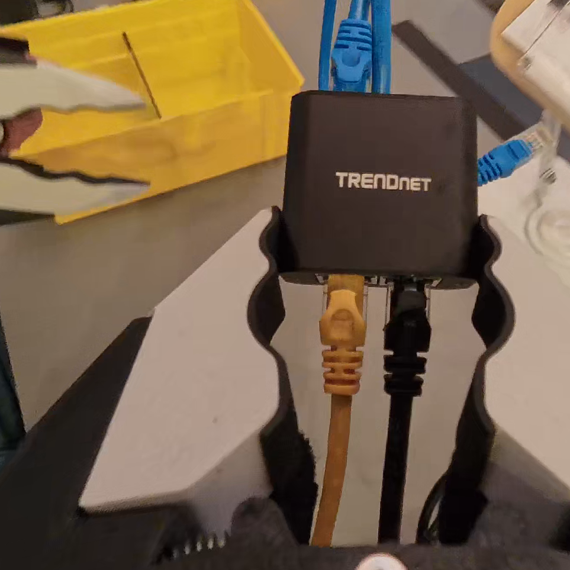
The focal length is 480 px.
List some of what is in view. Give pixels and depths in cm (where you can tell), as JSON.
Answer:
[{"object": "orange cord", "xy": [341, 343]}, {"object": "small black switch", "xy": [380, 177], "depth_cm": 12.1}, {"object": "black cord", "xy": [405, 343]}, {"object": "grey table", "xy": [106, 269], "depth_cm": 52.1}]

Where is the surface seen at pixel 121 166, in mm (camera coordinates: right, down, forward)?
(-150, -120, 503)

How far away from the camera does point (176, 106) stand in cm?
64.4

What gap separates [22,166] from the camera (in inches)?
12.29

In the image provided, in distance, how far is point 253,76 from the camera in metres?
0.640

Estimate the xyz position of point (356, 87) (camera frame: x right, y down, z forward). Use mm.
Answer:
(23, -59, 136)

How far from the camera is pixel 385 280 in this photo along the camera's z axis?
4.91 inches

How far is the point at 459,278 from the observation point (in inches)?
4.60

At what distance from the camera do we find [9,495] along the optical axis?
71mm

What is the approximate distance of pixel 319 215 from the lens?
12.3cm

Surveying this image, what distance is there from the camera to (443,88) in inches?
24.55
